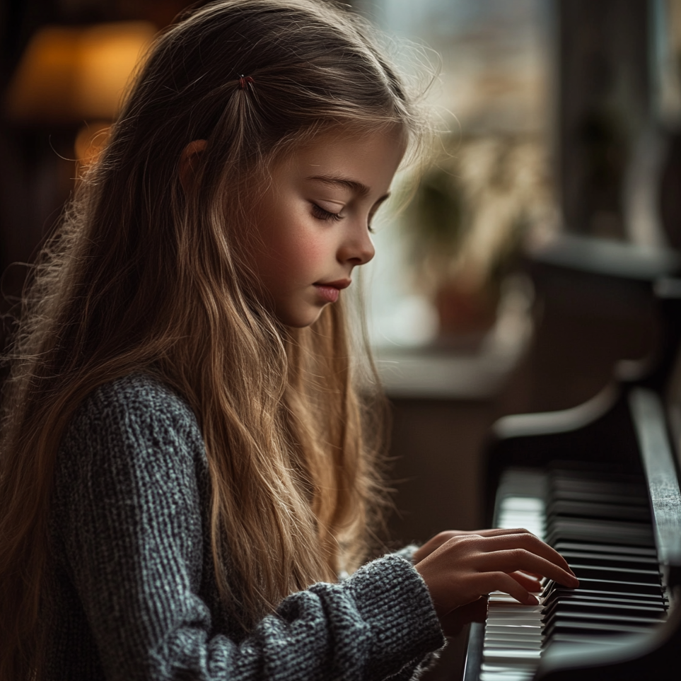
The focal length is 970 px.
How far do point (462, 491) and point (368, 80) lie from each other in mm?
2166

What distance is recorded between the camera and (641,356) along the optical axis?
2.65 meters

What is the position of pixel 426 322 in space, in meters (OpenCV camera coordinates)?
(0.32, -0.07, 3.58)

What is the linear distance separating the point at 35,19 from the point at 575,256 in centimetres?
191

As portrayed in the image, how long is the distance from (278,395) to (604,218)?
229 cm

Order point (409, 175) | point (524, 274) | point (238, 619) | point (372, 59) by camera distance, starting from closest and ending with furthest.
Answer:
point (238, 619) < point (372, 59) < point (409, 175) < point (524, 274)

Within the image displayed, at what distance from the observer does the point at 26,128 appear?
314 centimetres

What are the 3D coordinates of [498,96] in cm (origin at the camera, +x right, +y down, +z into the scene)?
(55, -84, 334)

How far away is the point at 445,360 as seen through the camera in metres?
3.40

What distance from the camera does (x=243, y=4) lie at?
1.11m

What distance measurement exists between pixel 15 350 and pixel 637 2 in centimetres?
255

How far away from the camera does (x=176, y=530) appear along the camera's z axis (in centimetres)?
86

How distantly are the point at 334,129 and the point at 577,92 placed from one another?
2.34 m

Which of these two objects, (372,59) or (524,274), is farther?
(524,274)

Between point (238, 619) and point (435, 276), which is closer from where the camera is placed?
point (238, 619)

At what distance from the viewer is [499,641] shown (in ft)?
3.14

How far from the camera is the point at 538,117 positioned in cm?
331

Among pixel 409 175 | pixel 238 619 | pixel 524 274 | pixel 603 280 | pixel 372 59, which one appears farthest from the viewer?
pixel 524 274

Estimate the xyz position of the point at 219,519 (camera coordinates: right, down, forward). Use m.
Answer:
(-0.12, 0.18, 0.95)

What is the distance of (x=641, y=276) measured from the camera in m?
2.37

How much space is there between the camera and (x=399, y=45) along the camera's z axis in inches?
54.4

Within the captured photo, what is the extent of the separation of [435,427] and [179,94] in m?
2.20

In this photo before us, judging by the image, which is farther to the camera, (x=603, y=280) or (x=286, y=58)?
(x=603, y=280)
